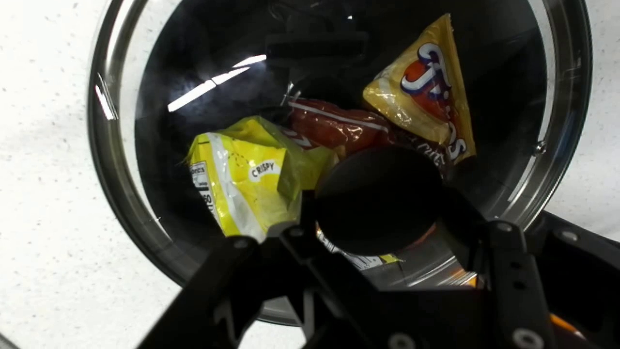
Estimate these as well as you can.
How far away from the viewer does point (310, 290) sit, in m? around 0.10 meters
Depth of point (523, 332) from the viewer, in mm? around 72 millimeters
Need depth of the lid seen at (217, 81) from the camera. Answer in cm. around 26 centimeters
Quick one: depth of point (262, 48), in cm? around 25 centimeters
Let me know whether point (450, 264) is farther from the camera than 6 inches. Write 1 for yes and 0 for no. 1
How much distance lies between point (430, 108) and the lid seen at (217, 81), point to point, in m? around 0.15 meters
